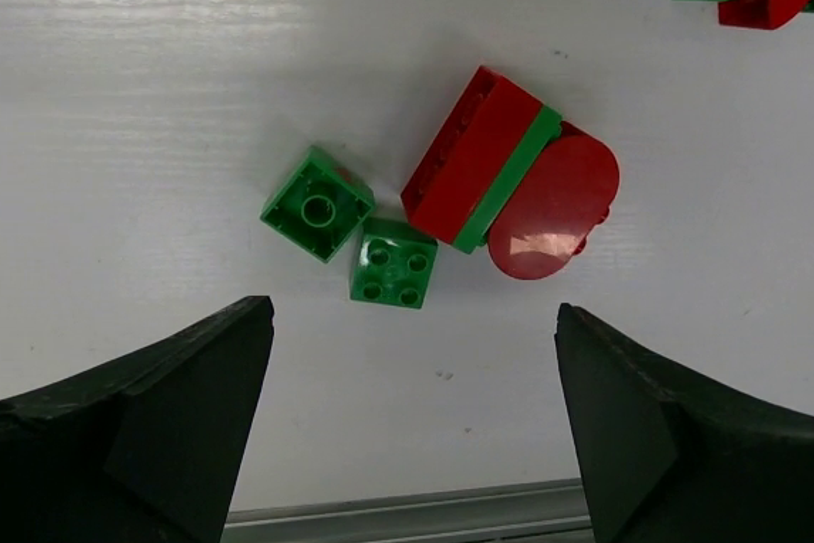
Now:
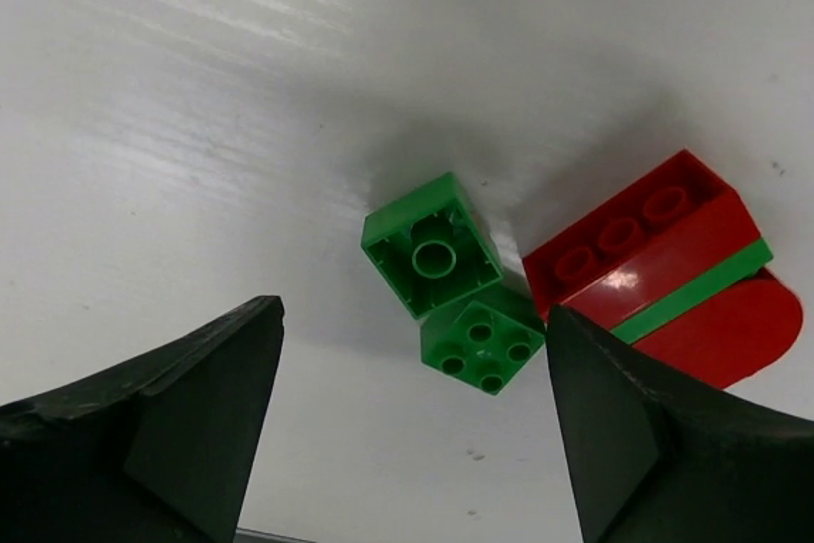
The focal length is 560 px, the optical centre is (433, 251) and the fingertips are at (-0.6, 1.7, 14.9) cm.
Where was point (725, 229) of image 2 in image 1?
[512, 110]
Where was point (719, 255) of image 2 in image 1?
[519, 130]
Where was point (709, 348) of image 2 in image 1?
[555, 208]
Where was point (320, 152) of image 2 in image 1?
[213, 162]
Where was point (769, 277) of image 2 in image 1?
[573, 135]
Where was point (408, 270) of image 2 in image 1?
[304, 226]
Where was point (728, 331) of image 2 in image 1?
[562, 189]
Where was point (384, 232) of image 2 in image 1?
[273, 202]
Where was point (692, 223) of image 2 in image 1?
[484, 115]
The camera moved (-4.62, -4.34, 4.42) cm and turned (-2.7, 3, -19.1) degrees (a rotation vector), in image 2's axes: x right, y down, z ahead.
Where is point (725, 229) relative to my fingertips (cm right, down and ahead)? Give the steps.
Match in image 1: (512, 110)
Lens distortion: small
Without the rotation = (512, 110) rotated by (2.7, -3, 19.1) degrees = (530, 112)
Shift in x = 530 - 725 = -195 px
Pixels from centre = 530 - 433 = 97 px
Depth = (focal length * move right - pixels from centre * move ahead) / shift = (560 * (-4.62) - 97 * 4.42) / (-195) = (-2587.2 - 428.74) / (-195) = -3015.94 / (-195) = 15.5 cm
Right of the camera = (x - centre x) * depth / focal length = (725 - 433) * 15.5 / 560 = 8.1 cm
Down from the camera = (y - centre y) * depth / focal length = (229 - 251) * 15.5 / 560 = -0.6 cm
From the fingertips = (right, down, depth) - fingertips = (8.1, -0.6, 15.5) - (-0.6, 1.7, 14.9) = (8.7, -2.3, 0.6) cm
Would closing now pinch that exact spot? no
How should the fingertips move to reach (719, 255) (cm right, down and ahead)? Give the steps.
Match in image 1: (519, 130)
Lens distortion: small
Without the rotation = (519, 130) rotated by (2.7, -3, 19.1) degrees = (530, 134)
Shift in x = 530 - 719 = -189 px
Pixels from centre = 530 - 433 = 97 px
Depth = (focal length * move right - pixels from centre * move ahead) / shift = (560 * (-4.62) - 97 * 4.42) / (-189) = (-2587.2 - 428.74) / (-189) = -3015.94 / (-189) = 16.0 cm
Right of the camera = (x - centre x) * depth / focal length = (719 - 433) * 16.0 / 560 = 8.2 cm
Down from the camera = (y - centre y) * depth / focal length = (255 - 251) * 16.0 / 560 = 0.1 cm
From the fingertips = (right, down, depth) - fingertips = (8.2, 0.1, 16.0) - (-0.6, 1.7, 14.9) = (8.8, -1.6, 1.1) cm
Would closing now pinch that exact spot? no
